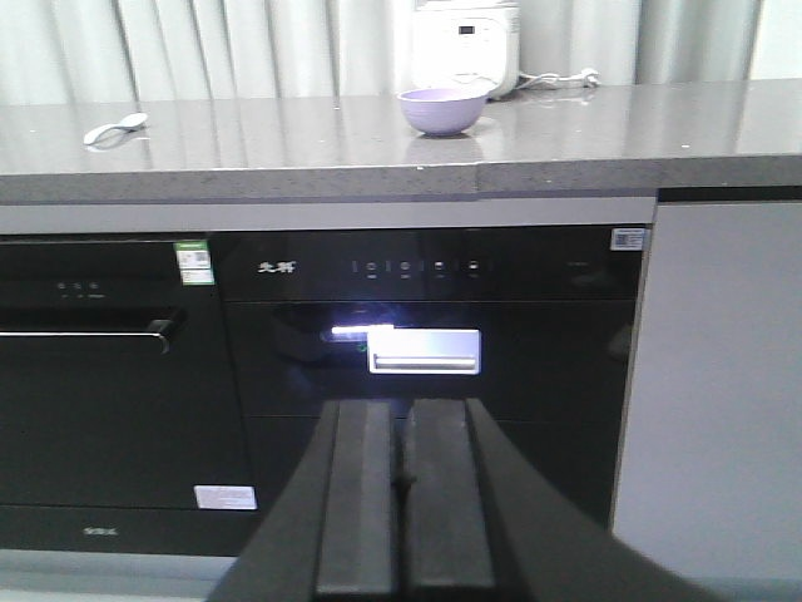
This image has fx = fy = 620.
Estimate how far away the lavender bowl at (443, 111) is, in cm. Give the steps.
Actual size ≈ 11.6 cm
Edges: (402, 111), (481, 111)
Size in pixels = 481 - 402 = 79 px
Depth = focal length · actual size / size in pixels = 620 · 11.6 / 79 = 91.0 cm
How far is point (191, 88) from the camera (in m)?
1.43
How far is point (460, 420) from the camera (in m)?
0.10
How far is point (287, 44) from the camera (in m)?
1.38
